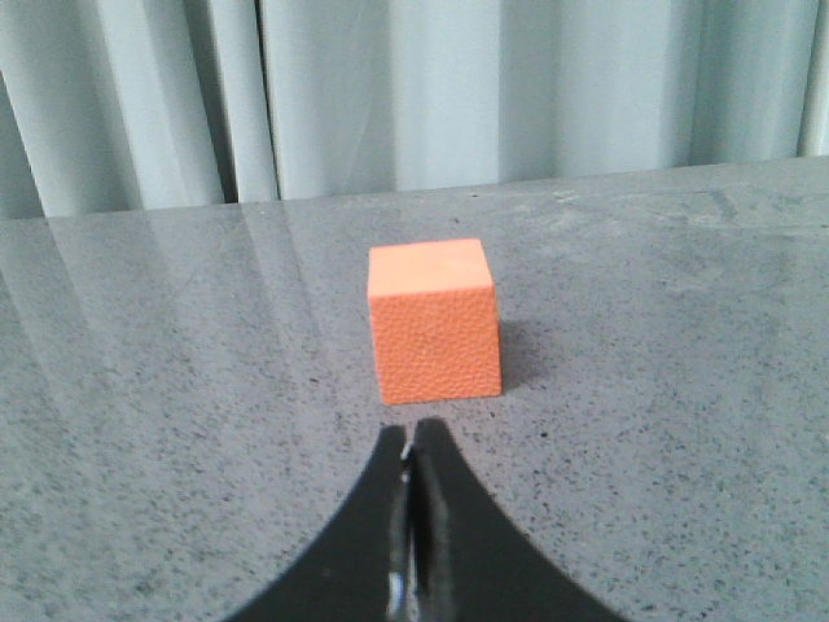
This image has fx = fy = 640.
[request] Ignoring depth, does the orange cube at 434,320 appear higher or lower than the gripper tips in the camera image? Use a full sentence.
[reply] The orange cube at 434,320 is higher in the camera image.
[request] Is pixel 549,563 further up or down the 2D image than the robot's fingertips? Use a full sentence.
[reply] In the 2D image, pixel 549,563 appears further down.
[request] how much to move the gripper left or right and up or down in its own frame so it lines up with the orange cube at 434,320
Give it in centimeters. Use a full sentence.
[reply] In the gripper frame, pointing the fingers straight at the orange cube at 434,320 calls for a shift of 0.7 cm to the right and 4.3 cm down.
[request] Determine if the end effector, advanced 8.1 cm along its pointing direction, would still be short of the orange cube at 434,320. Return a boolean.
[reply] True
